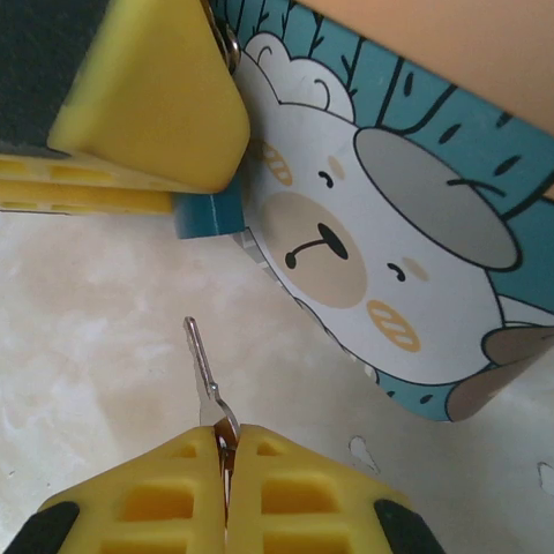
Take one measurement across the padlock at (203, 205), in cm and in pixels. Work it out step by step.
Actual span ≈ 1.4 cm
Opposite edges: (175, 208), (241, 202)
Span in the image = sqrt((241 - 175)^2 + (208 - 202)^2) = 66 px
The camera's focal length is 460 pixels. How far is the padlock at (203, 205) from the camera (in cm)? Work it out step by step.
Depth = focal length * actual span / span in the image = 460 * 1.4 / 66 = 9.8 cm
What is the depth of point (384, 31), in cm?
6.2
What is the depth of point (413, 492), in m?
0.131
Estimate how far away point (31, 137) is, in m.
0.055
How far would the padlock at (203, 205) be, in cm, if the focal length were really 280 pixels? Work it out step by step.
Depth = focal length * actual span / span in the image = 280 * 1.4 / 66 = 5.9 cm
